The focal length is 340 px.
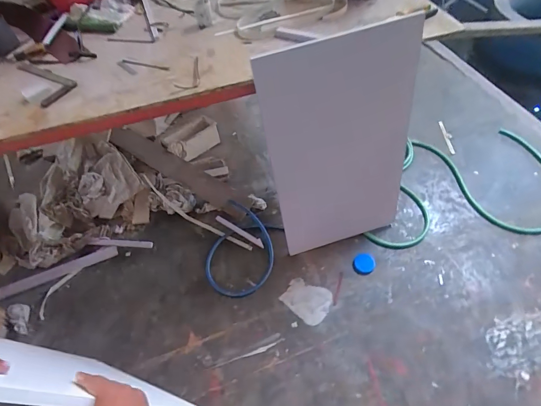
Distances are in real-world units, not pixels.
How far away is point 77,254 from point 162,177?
59.3 centimetres

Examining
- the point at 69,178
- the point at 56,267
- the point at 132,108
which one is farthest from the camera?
the point at 69,178

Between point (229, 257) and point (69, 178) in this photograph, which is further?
point (69, 178)

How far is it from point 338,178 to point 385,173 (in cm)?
24.0

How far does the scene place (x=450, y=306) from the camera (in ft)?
4.712

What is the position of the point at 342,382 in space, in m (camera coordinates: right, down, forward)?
(0.278, 0.690, 1.291)

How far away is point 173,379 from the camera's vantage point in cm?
136.2

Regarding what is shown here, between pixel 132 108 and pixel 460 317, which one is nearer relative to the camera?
pixel 132 108

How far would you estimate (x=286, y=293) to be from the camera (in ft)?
5.077

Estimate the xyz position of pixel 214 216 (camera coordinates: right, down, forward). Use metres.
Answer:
(-0.301, 0.075, 1.807)

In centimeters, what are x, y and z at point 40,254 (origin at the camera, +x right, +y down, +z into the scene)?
(-113.1, 25.4, 165.1)

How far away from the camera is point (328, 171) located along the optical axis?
1774mm

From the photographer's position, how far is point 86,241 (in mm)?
1757

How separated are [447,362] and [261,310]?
761mm

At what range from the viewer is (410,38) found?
1.116m

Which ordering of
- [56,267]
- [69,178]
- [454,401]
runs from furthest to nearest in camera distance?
1. [69,178]
2. [56,267]
3. [454,401]

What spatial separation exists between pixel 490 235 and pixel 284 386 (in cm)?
121.3

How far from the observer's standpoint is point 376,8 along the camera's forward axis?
1321 millimetres

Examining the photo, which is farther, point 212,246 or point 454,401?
point 212,246

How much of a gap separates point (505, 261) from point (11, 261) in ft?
8.012

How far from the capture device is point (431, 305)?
1.433 meters

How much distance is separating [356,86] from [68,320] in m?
1.648

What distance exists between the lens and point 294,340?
1.403 metres
